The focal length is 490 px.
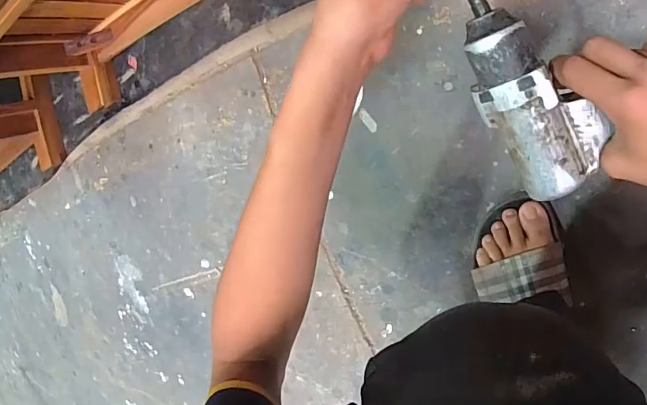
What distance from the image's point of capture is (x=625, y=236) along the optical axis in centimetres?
48.4

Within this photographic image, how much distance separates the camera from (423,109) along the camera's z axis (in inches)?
21.56

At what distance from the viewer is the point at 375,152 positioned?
23.02 inches

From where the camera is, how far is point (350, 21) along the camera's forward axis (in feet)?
0.840

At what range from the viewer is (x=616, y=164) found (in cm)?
27.0

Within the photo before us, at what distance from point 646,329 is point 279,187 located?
507 millimetres

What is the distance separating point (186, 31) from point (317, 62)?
465 millimetres

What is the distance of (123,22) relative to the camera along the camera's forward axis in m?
0.660

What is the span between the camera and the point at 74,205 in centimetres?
87.3

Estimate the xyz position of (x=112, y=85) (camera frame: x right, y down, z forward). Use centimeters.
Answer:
(-35.0, -17.2, 71.8)

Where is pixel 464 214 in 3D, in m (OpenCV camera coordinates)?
(0.167, 0.015, 0.563)

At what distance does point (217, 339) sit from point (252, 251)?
0.085m

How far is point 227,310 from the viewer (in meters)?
0.340

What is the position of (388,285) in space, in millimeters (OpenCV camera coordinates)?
(82, 108, 628)

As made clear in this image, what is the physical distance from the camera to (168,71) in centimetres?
68.4
